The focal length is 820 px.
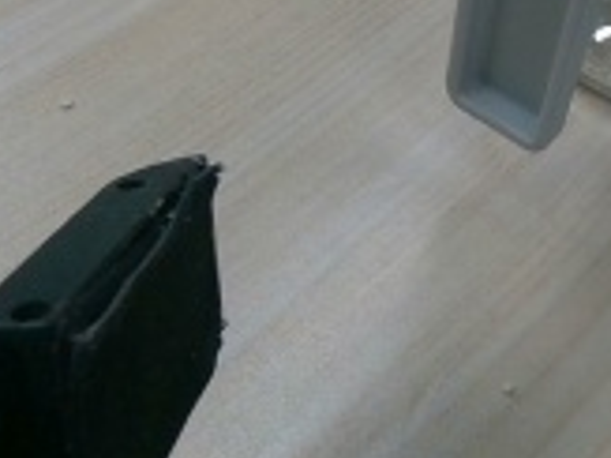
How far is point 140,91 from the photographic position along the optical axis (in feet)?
0.610

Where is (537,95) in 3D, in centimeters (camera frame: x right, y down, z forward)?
(4.0, -2.3, 13.3)

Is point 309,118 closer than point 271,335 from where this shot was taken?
No

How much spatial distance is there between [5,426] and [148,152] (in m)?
0.109

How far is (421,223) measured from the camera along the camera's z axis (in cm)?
16.2

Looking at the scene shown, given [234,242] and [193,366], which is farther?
[234,242]

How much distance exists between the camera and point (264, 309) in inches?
6.11

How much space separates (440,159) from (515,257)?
0.090 feet

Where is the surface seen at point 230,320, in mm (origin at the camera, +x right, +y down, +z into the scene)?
(-13, 16, 155)

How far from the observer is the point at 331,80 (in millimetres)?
183

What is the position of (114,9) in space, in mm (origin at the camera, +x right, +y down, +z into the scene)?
(-45, -53, 201)

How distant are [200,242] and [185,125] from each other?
8.8cm

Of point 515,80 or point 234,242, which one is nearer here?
point 515,80

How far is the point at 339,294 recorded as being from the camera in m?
0.155

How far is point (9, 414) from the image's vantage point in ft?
0.238

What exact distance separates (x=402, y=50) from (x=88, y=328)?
130 millimetres

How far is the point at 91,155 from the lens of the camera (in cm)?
17.8

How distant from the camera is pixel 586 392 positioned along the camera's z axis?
14.0 cm

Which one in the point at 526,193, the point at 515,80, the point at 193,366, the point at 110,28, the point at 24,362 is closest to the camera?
the point at 24,362

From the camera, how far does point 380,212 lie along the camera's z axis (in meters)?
0.164

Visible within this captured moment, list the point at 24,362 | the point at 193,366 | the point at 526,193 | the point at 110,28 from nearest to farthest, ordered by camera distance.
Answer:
the point at 24,362 < the point at 193,366 < the point at 526,193 < the point at 110,28

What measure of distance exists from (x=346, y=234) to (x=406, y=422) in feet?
0.128

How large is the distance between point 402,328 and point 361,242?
0.020 meters
